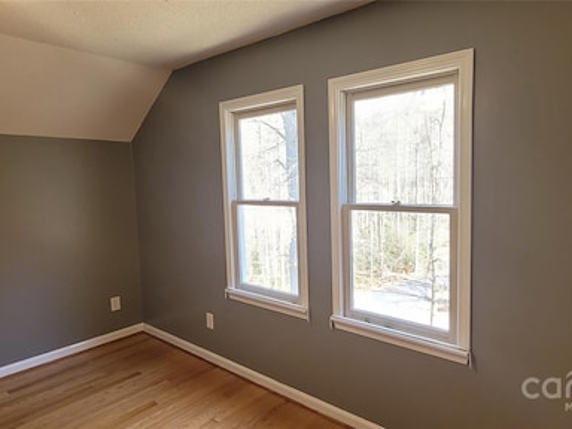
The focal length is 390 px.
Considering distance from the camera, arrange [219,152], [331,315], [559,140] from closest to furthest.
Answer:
[559,140]
[331,315]
[219,152]

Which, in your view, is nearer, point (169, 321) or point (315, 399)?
point (315, 399)

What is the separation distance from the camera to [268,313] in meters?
2.65

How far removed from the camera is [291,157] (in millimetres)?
2512

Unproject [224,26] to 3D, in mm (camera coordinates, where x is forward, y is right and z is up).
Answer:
(2222, -344, 1070)

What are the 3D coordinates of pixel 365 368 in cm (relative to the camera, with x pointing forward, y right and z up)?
(213, 45, -86)

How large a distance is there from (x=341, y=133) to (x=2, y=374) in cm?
311

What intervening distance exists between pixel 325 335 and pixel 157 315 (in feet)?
6.57

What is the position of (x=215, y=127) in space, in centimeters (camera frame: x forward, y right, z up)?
(285, -50, 63)

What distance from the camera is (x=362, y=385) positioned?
216 cm

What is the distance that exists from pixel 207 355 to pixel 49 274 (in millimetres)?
1466

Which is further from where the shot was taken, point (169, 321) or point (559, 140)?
point (169, 321)

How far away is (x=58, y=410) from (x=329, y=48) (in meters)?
2.79

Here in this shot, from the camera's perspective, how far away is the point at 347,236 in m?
2.18

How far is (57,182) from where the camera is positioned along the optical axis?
10.9 ft

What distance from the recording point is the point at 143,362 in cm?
319

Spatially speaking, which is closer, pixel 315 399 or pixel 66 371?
pixel 315 399

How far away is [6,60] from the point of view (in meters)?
2.51

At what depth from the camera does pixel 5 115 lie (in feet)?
9.43

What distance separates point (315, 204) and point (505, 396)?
4.38 ft

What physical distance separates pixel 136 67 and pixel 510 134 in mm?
2635

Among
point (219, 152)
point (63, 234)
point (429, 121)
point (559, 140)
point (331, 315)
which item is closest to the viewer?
point (559, 140)

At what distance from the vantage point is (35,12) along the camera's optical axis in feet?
6.72
